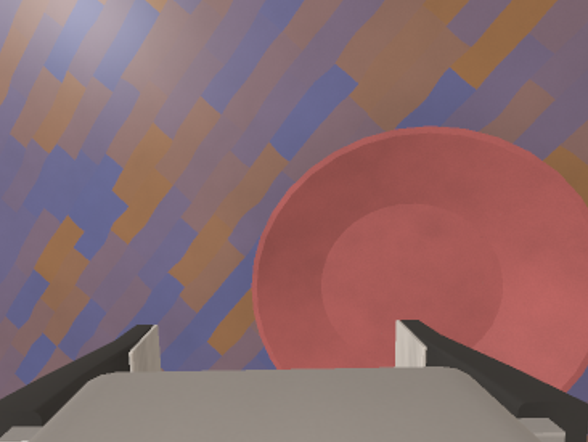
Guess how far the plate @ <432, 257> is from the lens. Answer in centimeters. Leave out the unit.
20.0
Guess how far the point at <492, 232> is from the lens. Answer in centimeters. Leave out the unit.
19.2
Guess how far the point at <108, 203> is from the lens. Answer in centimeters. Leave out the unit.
23.5
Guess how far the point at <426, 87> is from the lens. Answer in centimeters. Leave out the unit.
19.4
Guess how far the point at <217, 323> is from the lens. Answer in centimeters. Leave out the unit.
23.2
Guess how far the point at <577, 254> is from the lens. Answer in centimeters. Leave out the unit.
17.4
